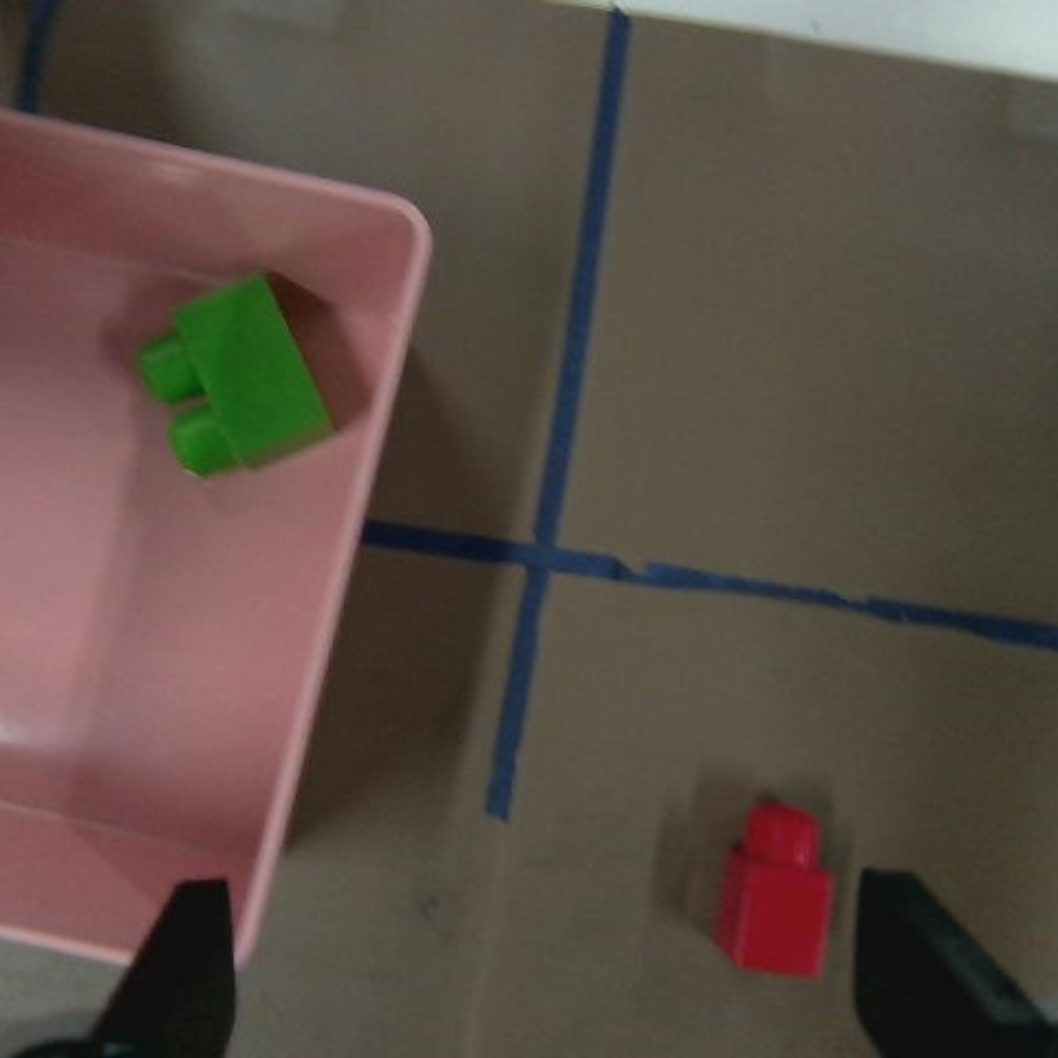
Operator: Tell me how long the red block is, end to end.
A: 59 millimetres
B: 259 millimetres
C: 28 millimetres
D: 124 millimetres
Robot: A
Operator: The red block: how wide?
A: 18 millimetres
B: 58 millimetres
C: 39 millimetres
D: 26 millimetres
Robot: C
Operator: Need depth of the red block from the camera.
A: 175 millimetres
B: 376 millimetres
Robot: B
